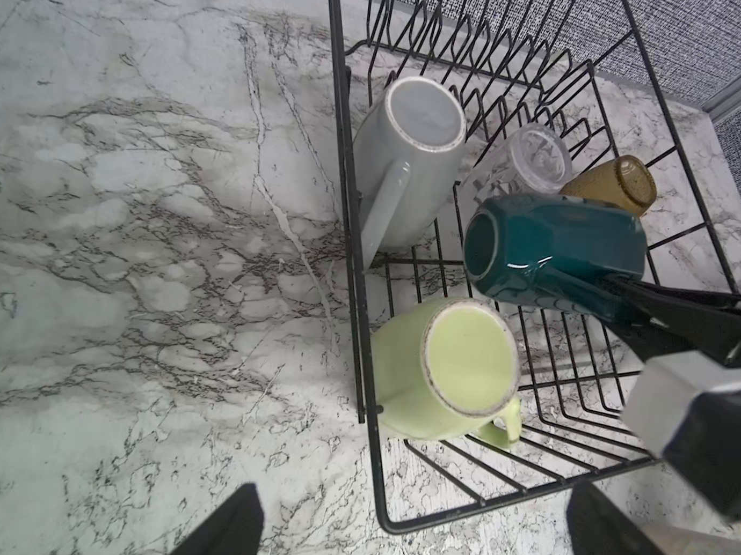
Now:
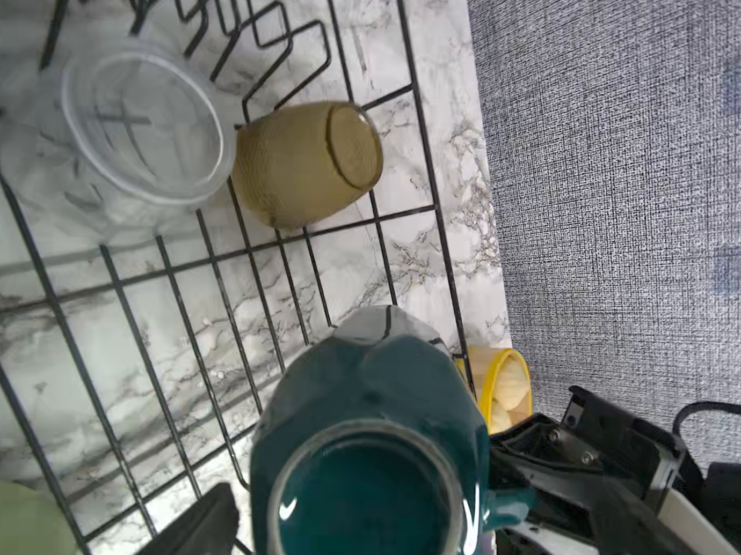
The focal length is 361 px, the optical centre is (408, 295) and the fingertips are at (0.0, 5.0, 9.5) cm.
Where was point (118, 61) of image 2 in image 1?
[530, 133]
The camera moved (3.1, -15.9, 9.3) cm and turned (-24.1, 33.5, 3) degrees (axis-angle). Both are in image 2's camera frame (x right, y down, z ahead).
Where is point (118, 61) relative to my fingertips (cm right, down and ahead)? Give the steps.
Match in image 1: (530, 133)
Lens distortion: small
Without the rotation = (530, 133) rotated by (24.1, -33.5, -3) degrees = (296, -108)
Shift in x = 296 - 118 = 178 px
Pixels from centre = 296 - 408 = -112 px
Depth = (focal length * move right - pixels from centre * move ahead) / shift = (361 * 3.1 - (-112) * 9.3) / 178 = (1119.1 - (-1041.6)) / 178 = 2160.7 / 178 = 12.1 cm
Right of the camera ~ -9.8 cm
Down from the camera ~ -7.4 cm
Offset = (right, down, depth) - fingertips = (-9.8, -7.4, 12.1) - (0.0, 5.0, 9.5) = (-9.8, -12.4, 2.6) cm
Between the fingers? no
